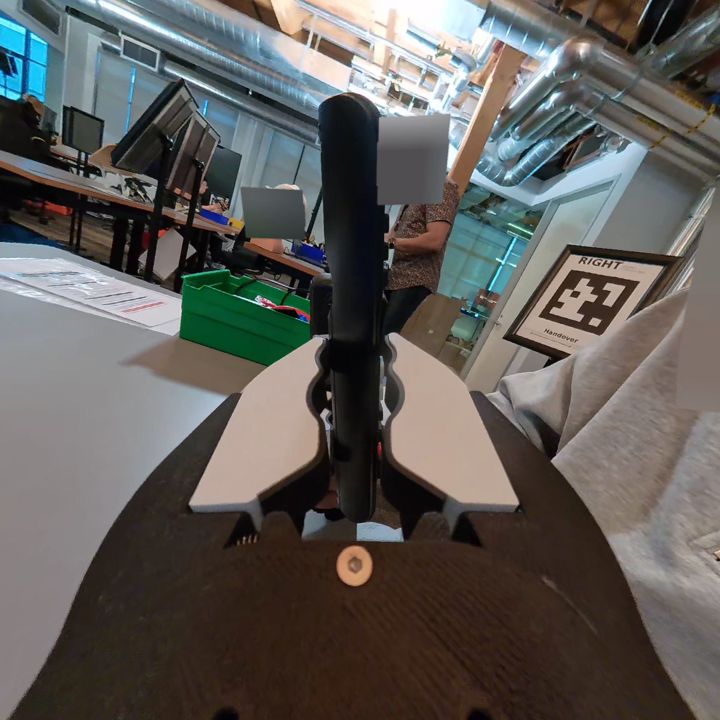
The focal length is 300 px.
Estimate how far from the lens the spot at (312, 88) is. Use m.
From the viewpoint of this photo, the spot at (312, 88) is 4.18 metres away.

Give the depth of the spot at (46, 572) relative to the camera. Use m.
The spot at (46, 572) is at a depth of 0.17 metres.

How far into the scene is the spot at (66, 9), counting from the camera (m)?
The distance between the lens and the spot at (66, 9) is 4.89 metres.

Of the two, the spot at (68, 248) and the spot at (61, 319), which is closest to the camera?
Comparing the spot at (68, 248) and the spot at (61, 319), the smaller distance from the camera belongs to the spot at (61, 319).

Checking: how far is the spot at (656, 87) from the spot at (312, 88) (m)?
The straight-line distance between the spot at (656, 87) and the spot at (312, 88) is 4.01 metres.

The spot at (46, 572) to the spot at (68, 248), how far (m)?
The straight-line distance between the spot at (46, 572) and the spot at (68, 248) is 4.02 metres.

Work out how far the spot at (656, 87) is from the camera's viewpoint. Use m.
In camera coordinates, the spot at (656, 87) has a depth of 1.80 metres.

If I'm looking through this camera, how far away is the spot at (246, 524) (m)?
Measured from the camera, the spot at (246, 524) is 0.06 metres away.

